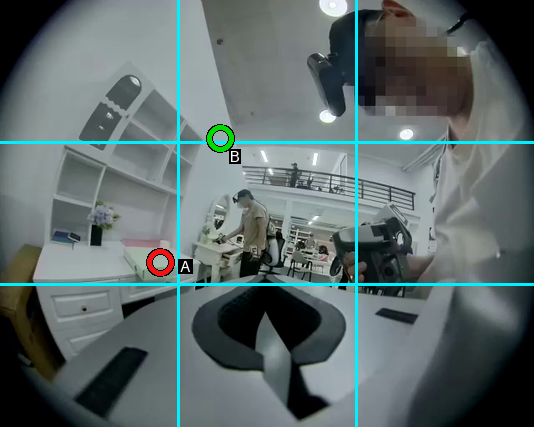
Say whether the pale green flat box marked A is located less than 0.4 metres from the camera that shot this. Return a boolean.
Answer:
false
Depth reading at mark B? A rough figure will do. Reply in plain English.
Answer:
The camera sees mark B at a depth of 1.7 metres.
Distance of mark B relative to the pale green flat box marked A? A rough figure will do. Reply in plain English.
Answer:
Measured in 3D, the distance from the pale green flat box marked A to mark B is 1.8 metres.
